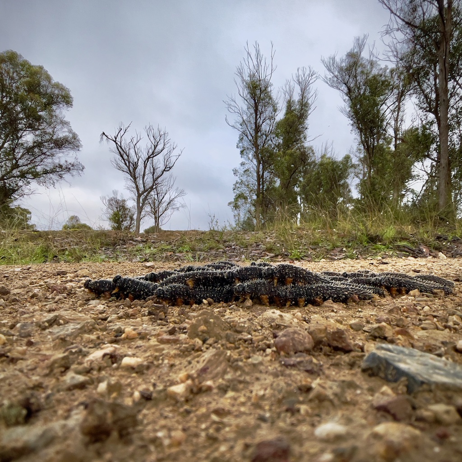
From the lens, the brown rock located at <108, 420> is about 10 cm away.
Along the depth axis, the cluster of sawfly larvae located at <264, 284> lies beyond the grey rock located at <72, 330> by 5 cm.
Of the small pebble located at <330, 431> and the spot at pixel <262, 289>, the lower depth value goes to the small pebble located at <330, 431>.
The distance from the camera to the spot at pixel <309, 343> is 15 cm.
Of the spot at pixel <280, 344> and the spot at pixel <128, 294>, the one farther from the camera is the spot at pixel <128, 294>.
Going straight from the spot at pixel <128, 294> to the cluster of sawfly larvae located at <264, 284> covers 10 cm.
The segment joining the brown rock located at <108, 420> and the grey rock located at <72, 330> has a length of 8 cm.
